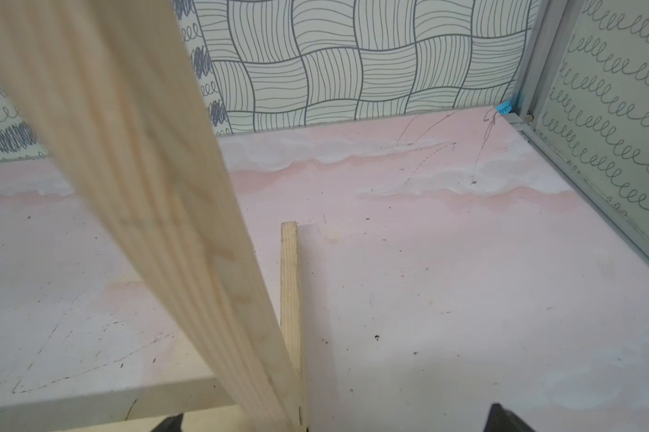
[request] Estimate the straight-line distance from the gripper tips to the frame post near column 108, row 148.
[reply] The frame post near column 108, row 148 lies roughly 8.9 centimetres from the fingertips.
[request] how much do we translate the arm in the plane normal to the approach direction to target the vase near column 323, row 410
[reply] This image doesn't seem to have a vase in it.
